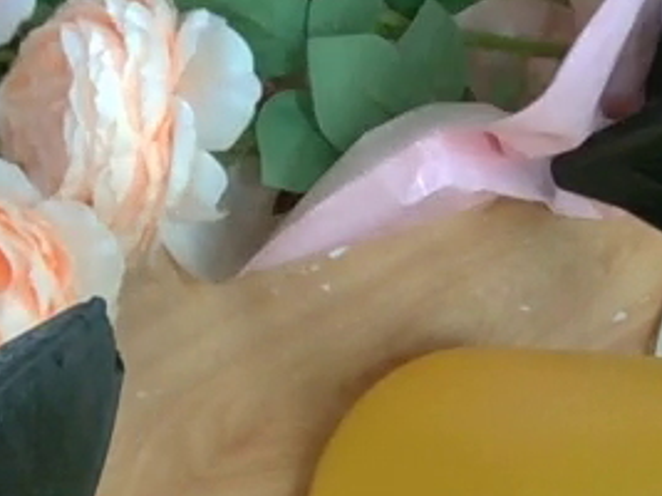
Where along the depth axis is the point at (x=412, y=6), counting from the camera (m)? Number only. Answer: 0.353
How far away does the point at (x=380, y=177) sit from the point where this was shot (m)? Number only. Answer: 0.315
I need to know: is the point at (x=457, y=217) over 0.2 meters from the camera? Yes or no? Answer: Yes.
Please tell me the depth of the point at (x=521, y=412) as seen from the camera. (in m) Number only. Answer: 0.283
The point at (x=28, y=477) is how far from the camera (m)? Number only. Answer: 0.119
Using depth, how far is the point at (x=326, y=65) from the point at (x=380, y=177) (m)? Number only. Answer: 0.043
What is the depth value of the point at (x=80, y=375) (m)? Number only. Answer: 0.136
